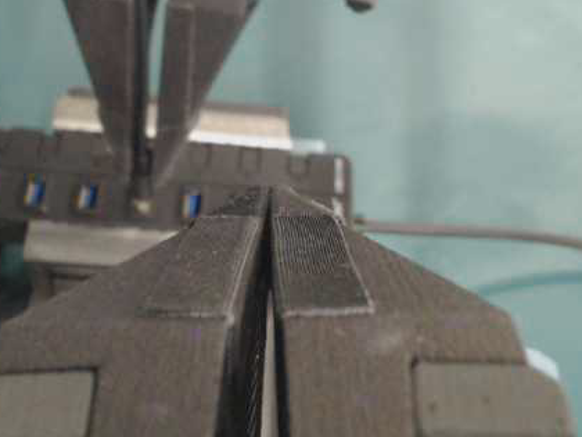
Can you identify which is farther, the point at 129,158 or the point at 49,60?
the point at 49,60

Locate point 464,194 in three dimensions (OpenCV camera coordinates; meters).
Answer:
(0.085, -0.012, 0.431)

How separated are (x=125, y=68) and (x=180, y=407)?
22.0 cm

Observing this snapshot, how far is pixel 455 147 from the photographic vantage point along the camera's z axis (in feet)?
1.461

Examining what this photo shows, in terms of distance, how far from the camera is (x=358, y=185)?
427 mm

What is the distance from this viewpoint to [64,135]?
358 millimetres

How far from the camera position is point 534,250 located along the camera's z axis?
41.9 cm

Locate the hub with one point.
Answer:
(9, 153)

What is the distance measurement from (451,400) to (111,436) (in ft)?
0.094

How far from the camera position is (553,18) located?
0.501 meters

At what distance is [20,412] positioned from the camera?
76mm

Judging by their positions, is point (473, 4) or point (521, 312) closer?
point (521, 312)

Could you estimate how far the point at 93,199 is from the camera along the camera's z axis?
344 mm

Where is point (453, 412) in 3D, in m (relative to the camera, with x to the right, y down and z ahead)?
(0.014, 0.016, 0.075)

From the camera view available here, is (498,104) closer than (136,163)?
No

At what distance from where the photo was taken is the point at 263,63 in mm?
458

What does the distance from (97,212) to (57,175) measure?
24mm

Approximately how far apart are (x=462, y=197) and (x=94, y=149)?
0.180m
